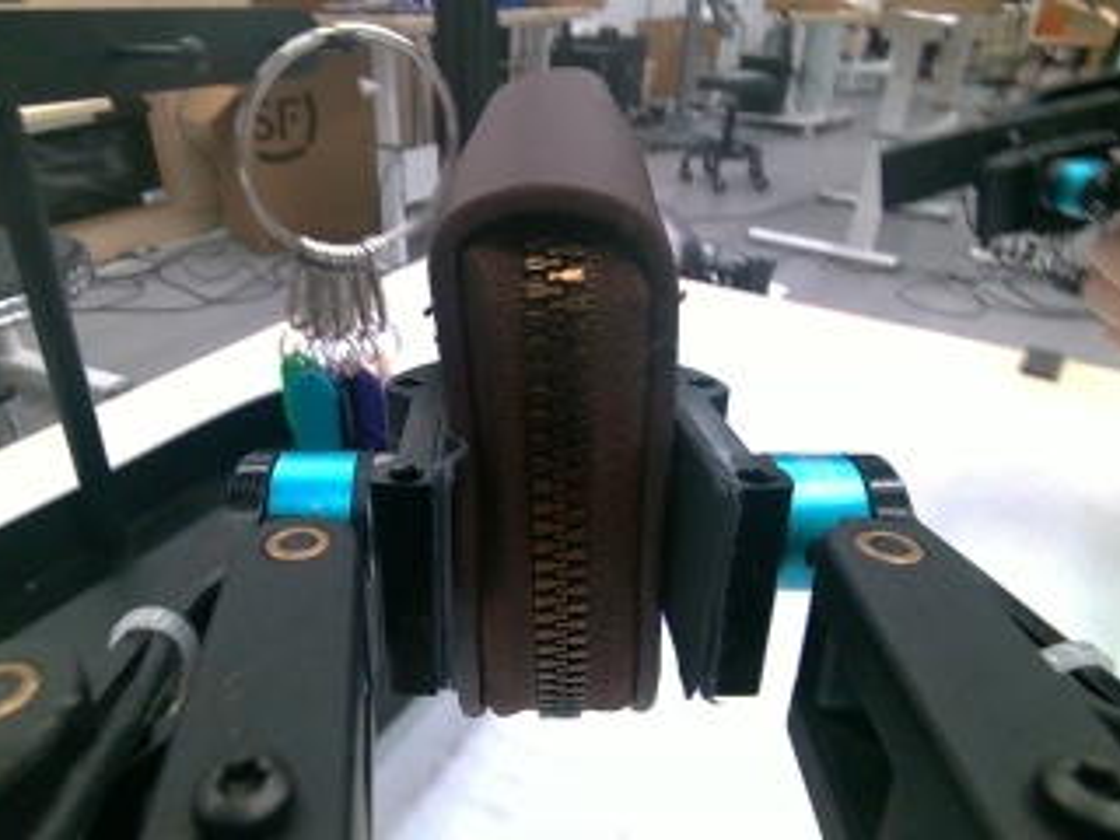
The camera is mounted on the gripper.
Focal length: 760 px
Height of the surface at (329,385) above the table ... 5.9 centimeters
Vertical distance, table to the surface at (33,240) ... 13.2 centimeters
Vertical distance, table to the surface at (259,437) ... 1.7 centimeters
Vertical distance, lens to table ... 20.1 centimeters
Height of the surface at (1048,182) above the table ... 14.7 centimeters
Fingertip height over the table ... 13.8 centimeters
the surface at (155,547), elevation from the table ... 0.0 centimeters
